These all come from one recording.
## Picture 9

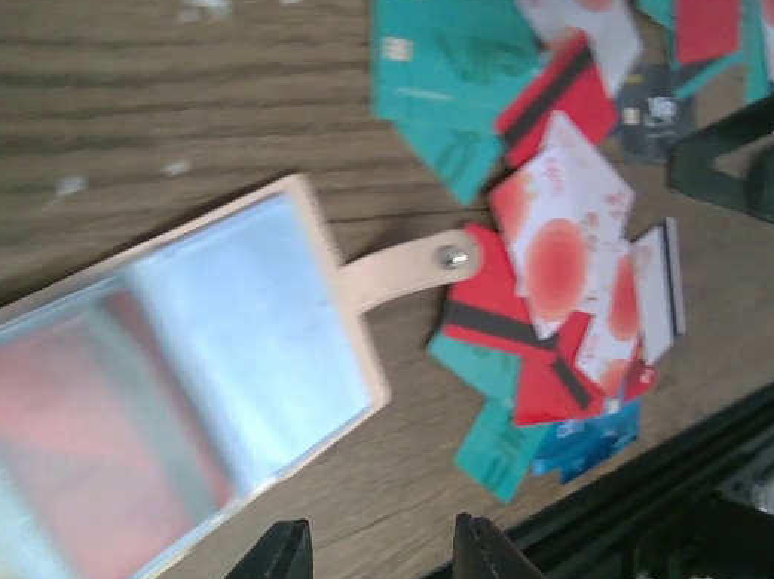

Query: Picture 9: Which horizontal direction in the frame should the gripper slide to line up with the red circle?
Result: right
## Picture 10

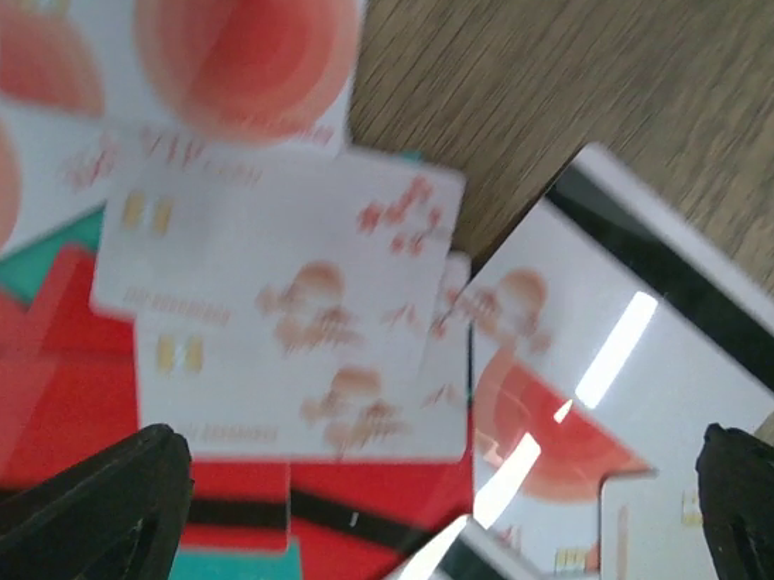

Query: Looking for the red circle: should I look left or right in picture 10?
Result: left
